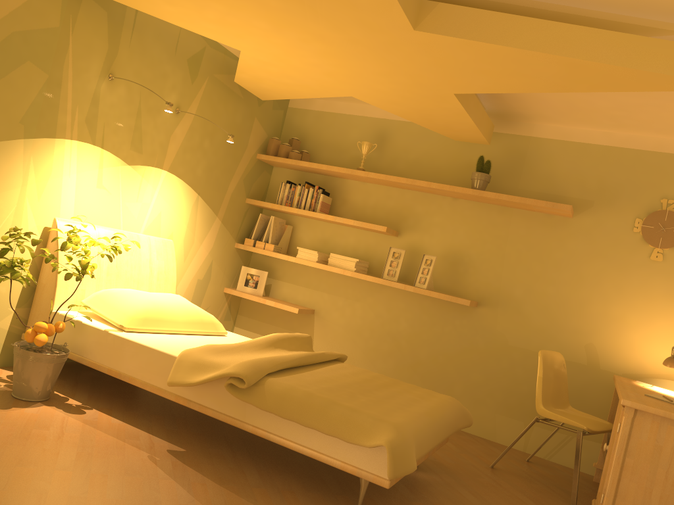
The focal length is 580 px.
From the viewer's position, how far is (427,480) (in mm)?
3110

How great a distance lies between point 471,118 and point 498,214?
3.03 feet

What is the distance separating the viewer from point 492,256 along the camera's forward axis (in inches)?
176

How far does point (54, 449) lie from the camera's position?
2.40 meters

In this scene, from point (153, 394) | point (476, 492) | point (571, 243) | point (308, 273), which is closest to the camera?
point (476, 492)

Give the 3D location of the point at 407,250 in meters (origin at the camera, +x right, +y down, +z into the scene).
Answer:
(0.57, -0.02, 4.75)

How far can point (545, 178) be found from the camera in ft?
14.3

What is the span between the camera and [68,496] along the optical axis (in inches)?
80.7

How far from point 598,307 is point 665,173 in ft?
3.40

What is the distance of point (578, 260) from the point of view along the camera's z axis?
166 inches

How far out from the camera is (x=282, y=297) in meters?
5.17

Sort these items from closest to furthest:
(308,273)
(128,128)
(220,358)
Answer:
(220,358)
(128,128)
(308,273)

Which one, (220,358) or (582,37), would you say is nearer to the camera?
(582,37)

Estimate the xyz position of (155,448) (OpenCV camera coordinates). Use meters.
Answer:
(-0.83, 0.90, 2.66)

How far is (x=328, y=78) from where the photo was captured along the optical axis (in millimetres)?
3743

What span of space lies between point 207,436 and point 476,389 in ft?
7.34

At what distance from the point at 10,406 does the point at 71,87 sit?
1764mm

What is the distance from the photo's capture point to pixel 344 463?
2.46 m

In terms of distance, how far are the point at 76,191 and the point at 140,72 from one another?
2.88 ft

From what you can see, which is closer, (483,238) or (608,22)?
(608,22)

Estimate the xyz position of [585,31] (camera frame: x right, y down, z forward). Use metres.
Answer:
(1.11, -0.99, 2.60)

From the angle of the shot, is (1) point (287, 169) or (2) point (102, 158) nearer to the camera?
(2) point (102, 158)

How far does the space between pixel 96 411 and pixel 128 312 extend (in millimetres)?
558
